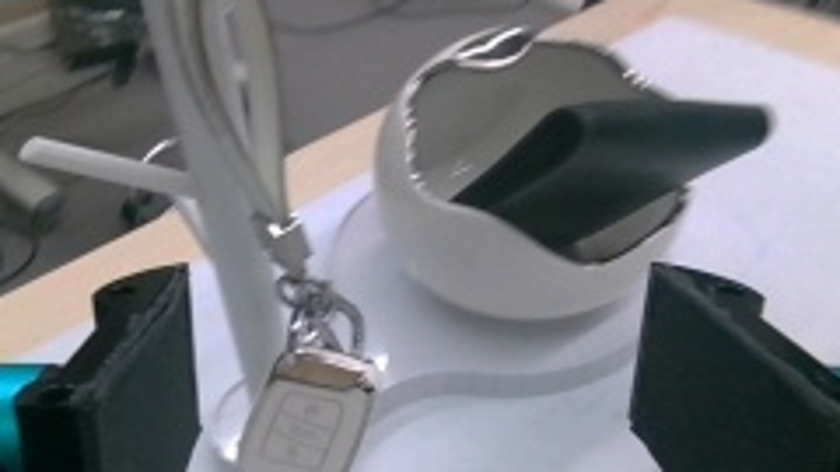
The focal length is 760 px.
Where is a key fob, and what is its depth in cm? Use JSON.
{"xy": [306, 435], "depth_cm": 26.9}
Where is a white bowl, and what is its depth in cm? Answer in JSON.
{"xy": [516, 267], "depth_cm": 29.0}
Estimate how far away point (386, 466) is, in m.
0.311
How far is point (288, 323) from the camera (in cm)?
27.0
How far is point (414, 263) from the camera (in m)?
0.325
